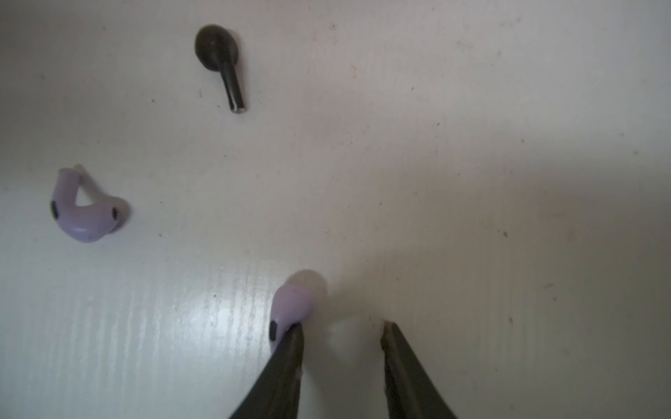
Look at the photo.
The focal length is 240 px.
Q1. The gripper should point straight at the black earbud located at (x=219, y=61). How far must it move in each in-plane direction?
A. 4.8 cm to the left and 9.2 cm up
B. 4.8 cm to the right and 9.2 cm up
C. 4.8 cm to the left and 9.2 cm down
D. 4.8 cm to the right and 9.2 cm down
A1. A.

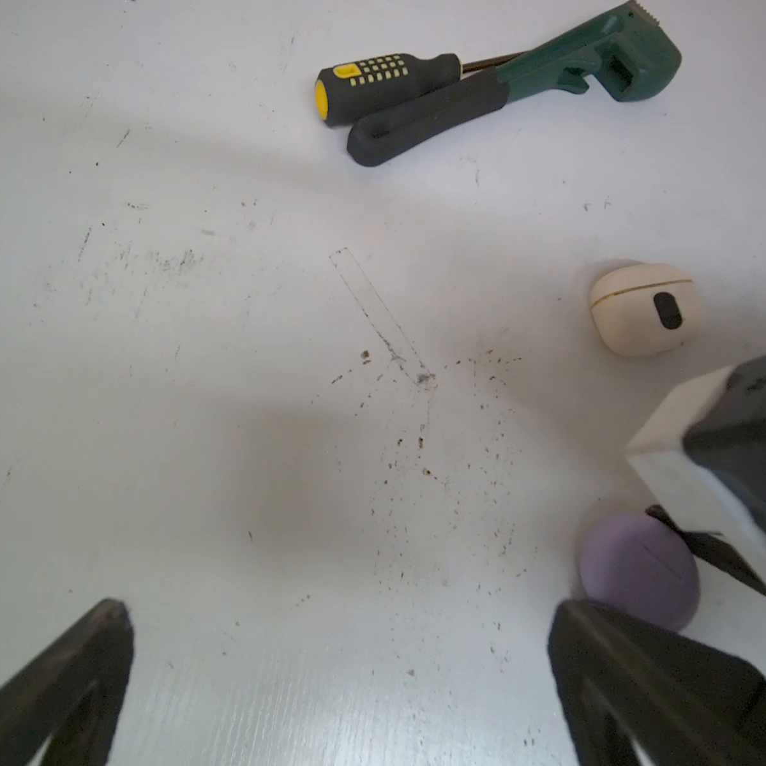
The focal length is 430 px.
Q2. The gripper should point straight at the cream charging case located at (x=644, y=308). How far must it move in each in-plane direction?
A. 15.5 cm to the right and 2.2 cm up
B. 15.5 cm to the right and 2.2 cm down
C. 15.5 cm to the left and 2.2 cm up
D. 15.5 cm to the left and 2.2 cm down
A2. A.

